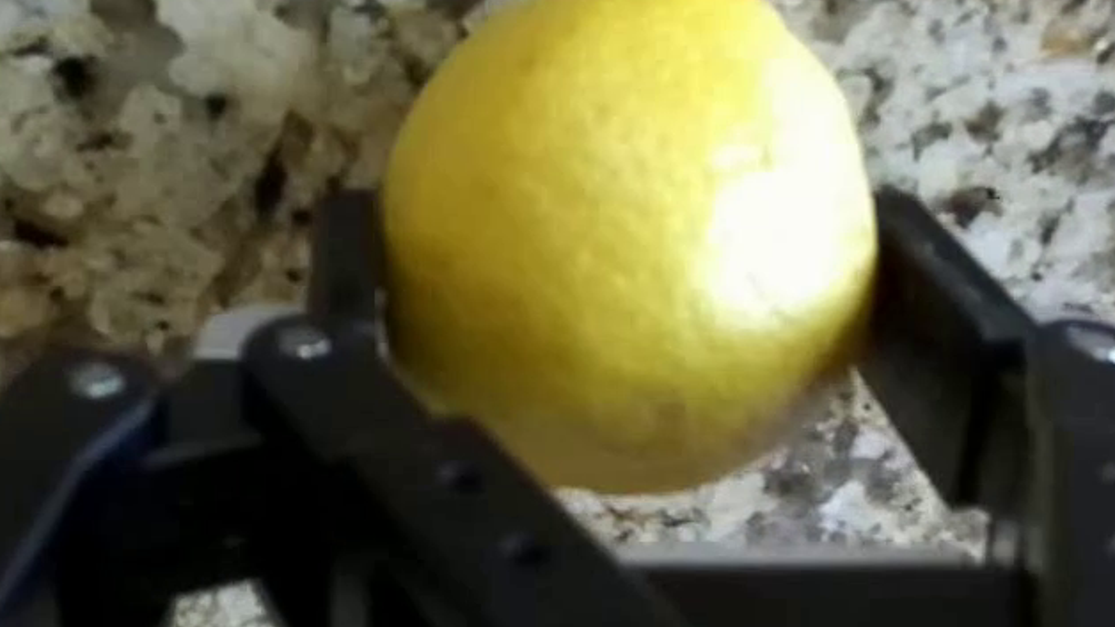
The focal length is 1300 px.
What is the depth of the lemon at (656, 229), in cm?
14.4
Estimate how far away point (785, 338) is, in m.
0.14
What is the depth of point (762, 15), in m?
0.15
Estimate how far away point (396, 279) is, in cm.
14.9
